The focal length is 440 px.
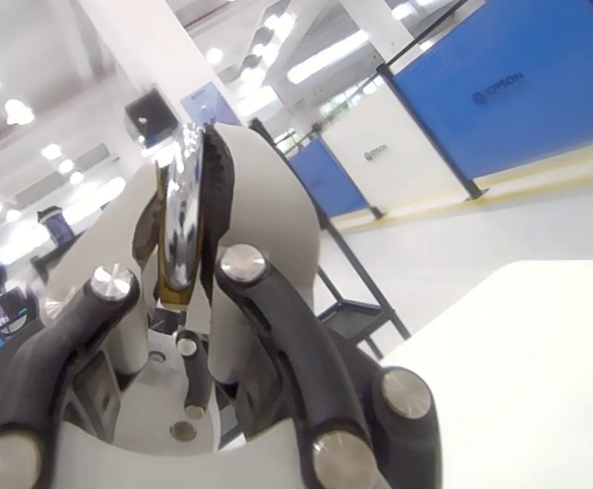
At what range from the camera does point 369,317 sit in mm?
1434

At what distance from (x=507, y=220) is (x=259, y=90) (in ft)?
12.939

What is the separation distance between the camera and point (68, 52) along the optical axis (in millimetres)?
3618

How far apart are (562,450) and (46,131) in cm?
526.9

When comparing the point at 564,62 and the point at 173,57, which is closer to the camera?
the point at 564,62

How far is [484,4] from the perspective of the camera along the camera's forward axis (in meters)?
2.303

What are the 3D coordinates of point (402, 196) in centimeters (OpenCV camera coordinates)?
(86.6, -41.0, 388.3)

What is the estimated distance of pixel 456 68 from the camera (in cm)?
270.4

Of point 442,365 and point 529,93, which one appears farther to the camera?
point 529,93

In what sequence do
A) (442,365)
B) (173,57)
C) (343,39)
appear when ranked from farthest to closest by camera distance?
(343,39) > (173,57) > (442,365)

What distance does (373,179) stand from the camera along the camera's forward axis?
4030 millimetres

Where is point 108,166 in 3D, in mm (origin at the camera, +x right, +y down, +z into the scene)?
(-2527, -1025, 5644)

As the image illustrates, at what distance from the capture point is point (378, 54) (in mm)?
5134

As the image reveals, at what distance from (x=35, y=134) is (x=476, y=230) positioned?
438.2cm

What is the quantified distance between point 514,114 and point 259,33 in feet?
12.239

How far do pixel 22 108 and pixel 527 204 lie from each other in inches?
169.40

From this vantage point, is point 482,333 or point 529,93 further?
point 529,93

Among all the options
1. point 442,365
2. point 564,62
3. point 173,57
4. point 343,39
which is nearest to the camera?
point 442,365

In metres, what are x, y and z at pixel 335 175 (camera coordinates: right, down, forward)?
(0.379, -0.670, 4.376)

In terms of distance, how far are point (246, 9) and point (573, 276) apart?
4.841 metres

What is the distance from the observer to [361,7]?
16.270 ft

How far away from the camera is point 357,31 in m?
5.525

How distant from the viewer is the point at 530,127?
2617 mm
